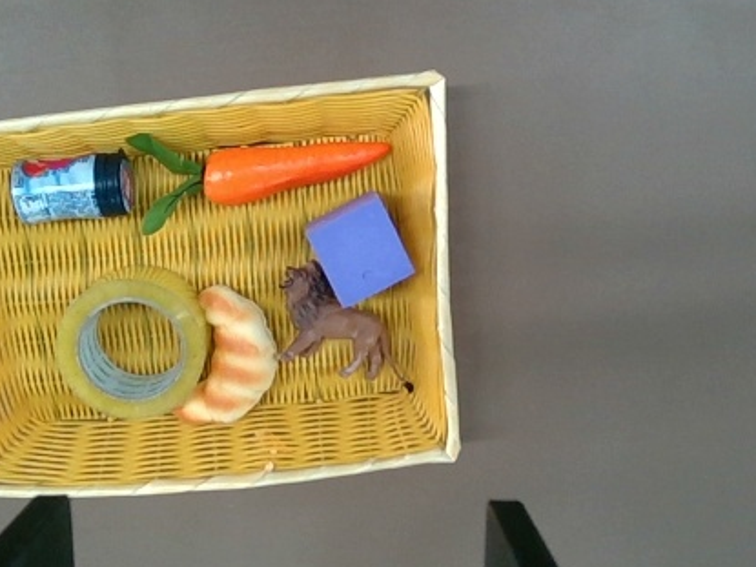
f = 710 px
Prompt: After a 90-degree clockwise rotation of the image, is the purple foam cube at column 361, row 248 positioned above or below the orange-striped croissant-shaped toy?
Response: below

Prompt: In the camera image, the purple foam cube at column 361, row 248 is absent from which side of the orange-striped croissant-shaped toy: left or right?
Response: left

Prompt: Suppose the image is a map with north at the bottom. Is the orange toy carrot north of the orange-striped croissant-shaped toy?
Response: no

